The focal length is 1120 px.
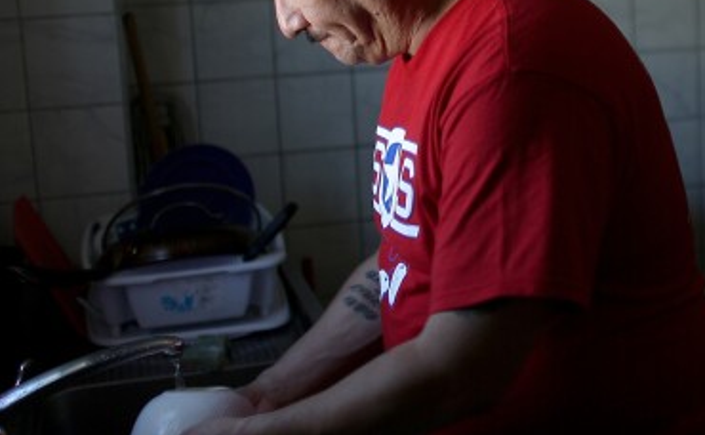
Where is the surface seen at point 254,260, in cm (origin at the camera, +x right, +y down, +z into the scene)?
(-15, 6, 179)

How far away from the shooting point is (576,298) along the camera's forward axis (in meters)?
0.94

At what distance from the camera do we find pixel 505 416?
115 cm

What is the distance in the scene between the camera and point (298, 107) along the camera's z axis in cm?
260

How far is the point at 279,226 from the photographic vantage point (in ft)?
5.86

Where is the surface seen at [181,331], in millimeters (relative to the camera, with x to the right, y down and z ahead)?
(-256, 170, 1811)

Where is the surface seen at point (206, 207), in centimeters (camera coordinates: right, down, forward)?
(-24, -2, 197)

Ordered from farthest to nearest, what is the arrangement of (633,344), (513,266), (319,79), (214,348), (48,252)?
(319,79) > (48,252) > (214,348) > (633,344) > (513,266)

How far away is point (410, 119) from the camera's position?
44.5 inches

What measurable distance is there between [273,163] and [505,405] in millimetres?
1548

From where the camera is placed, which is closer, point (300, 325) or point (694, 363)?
point (694, 363)

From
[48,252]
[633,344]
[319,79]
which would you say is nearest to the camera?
[633,344]

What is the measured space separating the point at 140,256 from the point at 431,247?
2.54 ft

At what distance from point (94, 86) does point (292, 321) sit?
0.66 metres

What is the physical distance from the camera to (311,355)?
1.39 meters

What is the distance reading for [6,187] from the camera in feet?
7.22

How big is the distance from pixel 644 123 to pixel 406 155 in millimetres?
242

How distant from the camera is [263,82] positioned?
2.58 metres

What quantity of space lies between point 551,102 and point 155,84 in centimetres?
170

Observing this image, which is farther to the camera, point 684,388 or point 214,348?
point 214,348

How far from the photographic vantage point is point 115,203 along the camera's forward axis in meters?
2.25

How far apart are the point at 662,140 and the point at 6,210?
146cm

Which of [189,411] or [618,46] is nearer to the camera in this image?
[618,46]
